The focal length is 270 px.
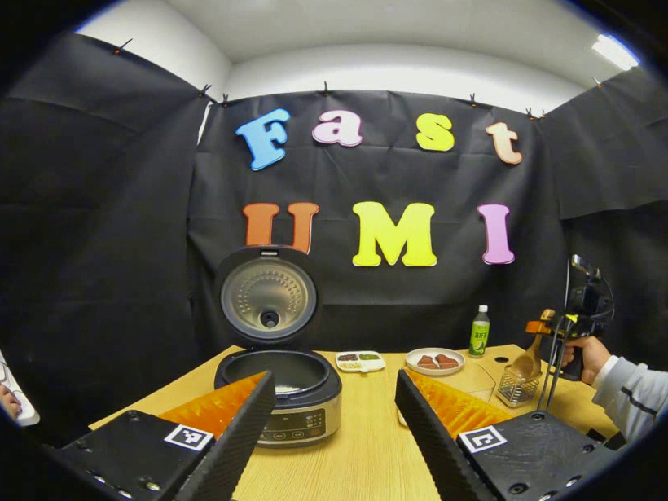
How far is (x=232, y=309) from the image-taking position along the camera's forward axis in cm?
47.8

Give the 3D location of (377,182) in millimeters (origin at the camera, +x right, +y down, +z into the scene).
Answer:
(174, -315, 1007)

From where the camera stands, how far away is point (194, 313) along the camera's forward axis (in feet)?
3.260

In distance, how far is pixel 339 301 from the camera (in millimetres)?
949

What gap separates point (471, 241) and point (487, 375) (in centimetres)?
57.6

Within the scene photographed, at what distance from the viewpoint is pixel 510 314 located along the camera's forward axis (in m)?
0.842

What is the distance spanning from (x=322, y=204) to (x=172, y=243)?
2.139 feet

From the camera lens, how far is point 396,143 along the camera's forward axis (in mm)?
1023

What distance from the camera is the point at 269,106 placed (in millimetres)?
1102

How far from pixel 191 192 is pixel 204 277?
0.443 m

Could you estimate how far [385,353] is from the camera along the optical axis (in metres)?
0.900

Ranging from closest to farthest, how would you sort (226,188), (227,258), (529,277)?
(227,258)
(529,277)
(226,188)

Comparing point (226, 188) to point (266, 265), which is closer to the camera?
point (266, 265)

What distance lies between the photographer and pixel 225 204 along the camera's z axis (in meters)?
1.038

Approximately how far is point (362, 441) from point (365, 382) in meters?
0.264

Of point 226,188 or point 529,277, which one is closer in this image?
point 529,277

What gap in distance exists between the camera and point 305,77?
3.930 ft

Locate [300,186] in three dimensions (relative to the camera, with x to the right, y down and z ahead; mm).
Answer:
(-140, -297, 1035)

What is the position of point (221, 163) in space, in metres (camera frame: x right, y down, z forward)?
(-0.520, -0.461, 1.065)

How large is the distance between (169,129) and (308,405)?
4.142 ft

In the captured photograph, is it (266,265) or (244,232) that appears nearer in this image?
(266,265)

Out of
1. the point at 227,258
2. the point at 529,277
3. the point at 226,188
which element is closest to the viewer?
the point at 227,258

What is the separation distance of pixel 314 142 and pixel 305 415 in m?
1.106
